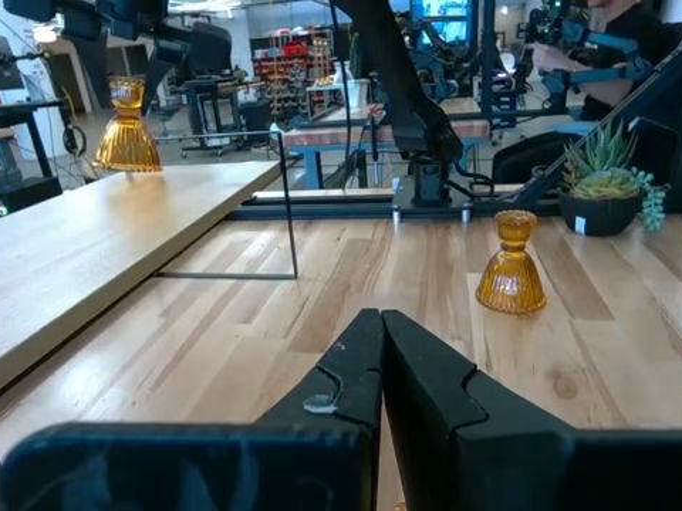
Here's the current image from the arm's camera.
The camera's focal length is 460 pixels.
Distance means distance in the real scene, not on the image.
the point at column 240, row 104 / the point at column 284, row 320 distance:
371 cm.
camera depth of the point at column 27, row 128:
286 cm.
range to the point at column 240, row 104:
386 cm.
